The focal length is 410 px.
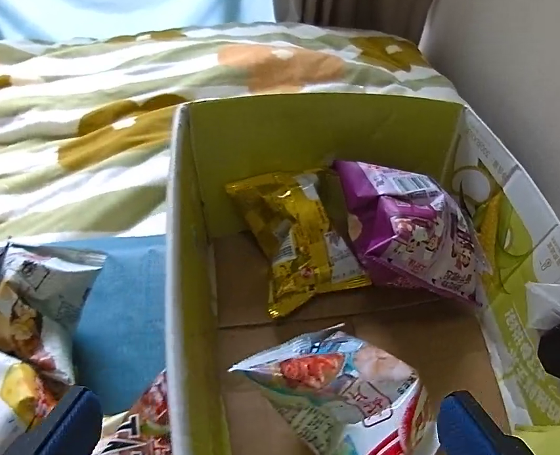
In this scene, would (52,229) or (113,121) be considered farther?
(113,121)

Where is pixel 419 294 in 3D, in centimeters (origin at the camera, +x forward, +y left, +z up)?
(33.0, -12.0, -5.5)

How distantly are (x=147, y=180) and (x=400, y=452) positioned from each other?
0.590 metres

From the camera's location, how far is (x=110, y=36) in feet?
4.092

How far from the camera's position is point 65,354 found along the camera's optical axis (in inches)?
9.46

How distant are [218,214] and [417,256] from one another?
163 millimetres

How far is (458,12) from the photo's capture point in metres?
1.044

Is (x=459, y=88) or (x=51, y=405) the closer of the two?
(x=51, y=405)

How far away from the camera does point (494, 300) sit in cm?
29.4

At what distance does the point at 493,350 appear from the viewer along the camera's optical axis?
0.292 meters

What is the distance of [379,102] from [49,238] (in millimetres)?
526

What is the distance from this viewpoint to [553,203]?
76.4cm

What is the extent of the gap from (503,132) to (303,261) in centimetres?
90.8

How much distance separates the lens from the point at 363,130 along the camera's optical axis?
0.332 metres

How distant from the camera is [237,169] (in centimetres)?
31.8

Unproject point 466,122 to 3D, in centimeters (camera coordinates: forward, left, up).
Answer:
(32.5, -16.5, 9.7)

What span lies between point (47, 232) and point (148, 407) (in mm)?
501

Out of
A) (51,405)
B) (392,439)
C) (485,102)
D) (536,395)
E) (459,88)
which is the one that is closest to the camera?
(392,439)

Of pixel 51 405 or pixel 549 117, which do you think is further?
pixel 549 117

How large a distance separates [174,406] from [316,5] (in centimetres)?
135.3

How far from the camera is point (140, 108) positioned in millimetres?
799

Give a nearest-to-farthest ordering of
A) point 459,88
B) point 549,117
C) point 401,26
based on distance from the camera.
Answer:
point 549,117
point 459,88
point 401,26

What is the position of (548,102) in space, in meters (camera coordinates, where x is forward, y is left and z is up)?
(0.750, -0.613, 0.309)
